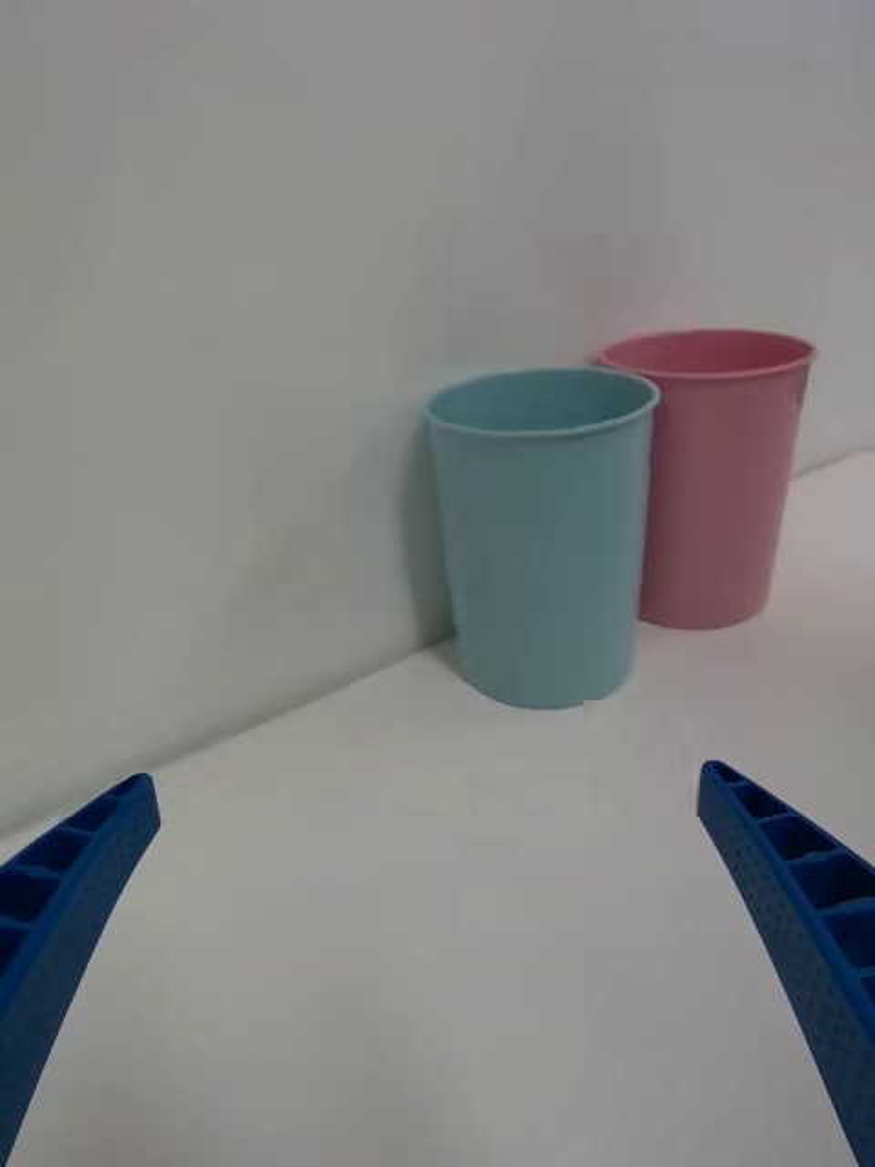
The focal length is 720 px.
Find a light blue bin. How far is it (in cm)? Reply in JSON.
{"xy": [542, 504], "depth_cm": 46.5}
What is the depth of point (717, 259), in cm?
65.8
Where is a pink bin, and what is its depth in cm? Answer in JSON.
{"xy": [724, 431], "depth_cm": 53.1}
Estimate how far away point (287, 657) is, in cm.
57.4
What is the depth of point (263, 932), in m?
0.411
